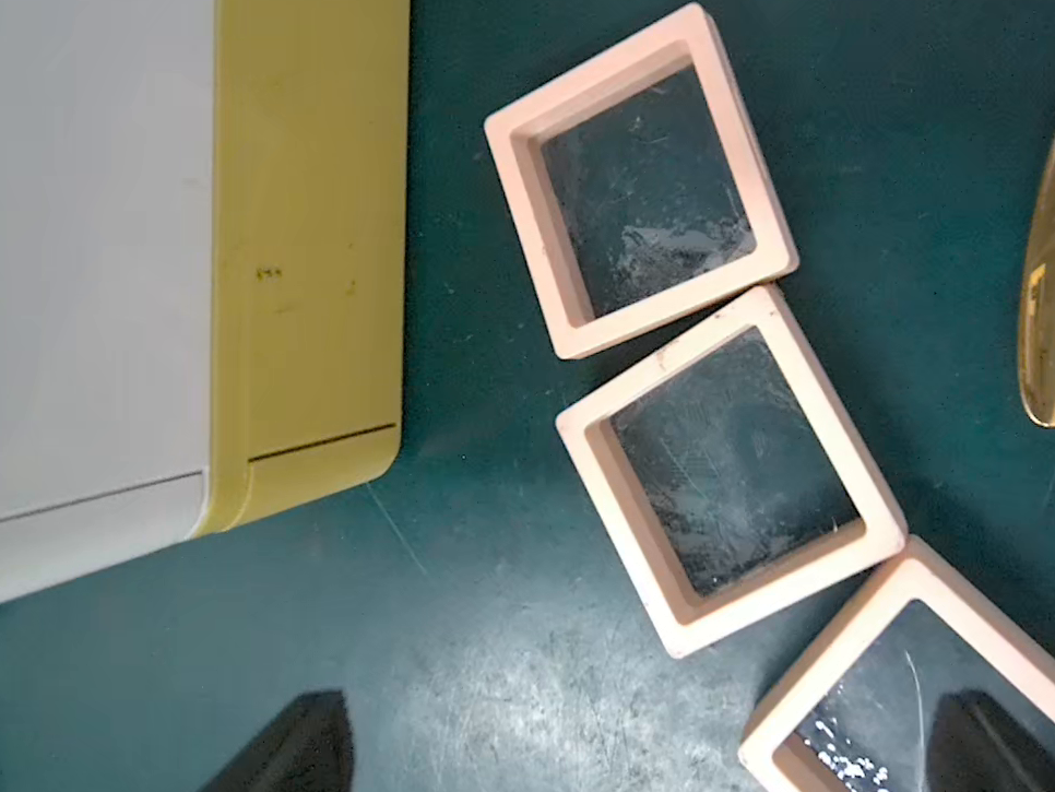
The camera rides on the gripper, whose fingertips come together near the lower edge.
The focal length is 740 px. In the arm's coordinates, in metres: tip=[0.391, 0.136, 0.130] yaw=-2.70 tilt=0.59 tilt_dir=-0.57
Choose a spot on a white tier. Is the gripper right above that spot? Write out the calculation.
White tier: at (9, 138)
Where the gripper would land: (777, 540)
Gap right in the image: about -0.116 m
Gap up in the image: about 0.082 m
Image right, in the arm's axes = (cos(yaw), sin(yaw)) = (cos(-2.70), sin(-2.70)) = (-0.904, -0.427)
Image up, in the arm's axes = (-sin(yaw), cos(yaw)) = (0.427, -0.904)
Move = gap right * image right + gap up * image up = -0.116 * (-0.904, -0.427) + 0.082 * (0.427, -0.904) = (0.140, -0.025) m
Goal = tip + move = (0.391, 0.136) + (0.140, -0.025) = (0.531, 0.111) m
Length of the move = sqrt(0.140^2 + (-0.025)^2) = 0.142 m
Lined up (within 0.02 m)? 0.142 >= 0.02, so no
